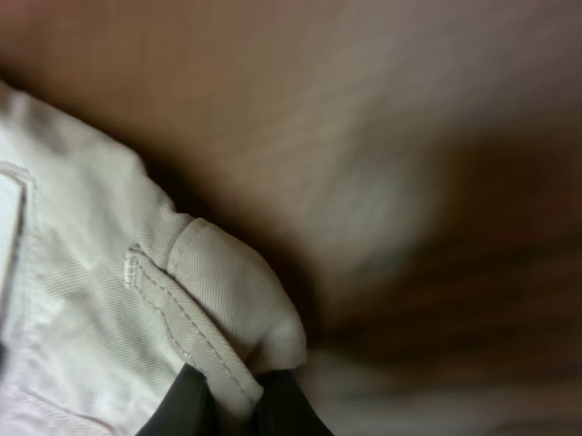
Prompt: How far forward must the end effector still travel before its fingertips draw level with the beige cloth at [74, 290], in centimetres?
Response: 4.1 centimetres

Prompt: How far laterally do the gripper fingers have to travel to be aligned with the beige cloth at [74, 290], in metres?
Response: left 0.056 metres

